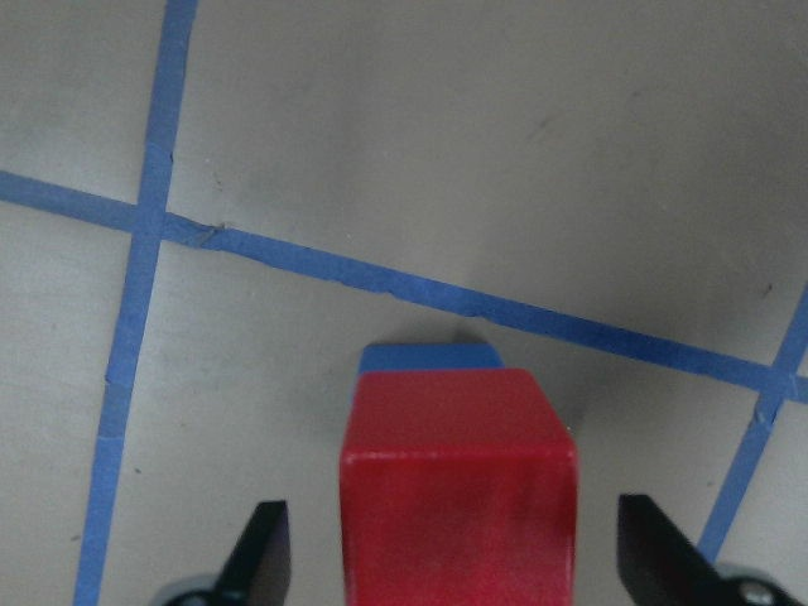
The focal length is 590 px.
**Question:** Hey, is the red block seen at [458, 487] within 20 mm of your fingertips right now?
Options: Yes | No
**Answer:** No

